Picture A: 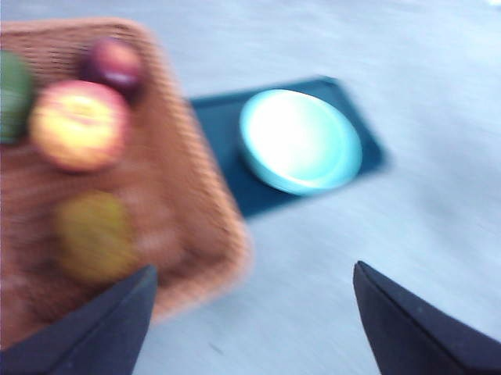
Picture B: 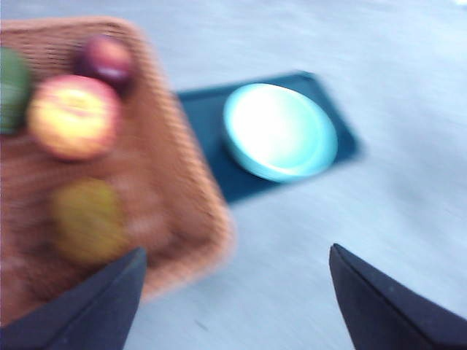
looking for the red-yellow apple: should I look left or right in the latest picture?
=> left
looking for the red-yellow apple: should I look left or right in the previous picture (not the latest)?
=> left
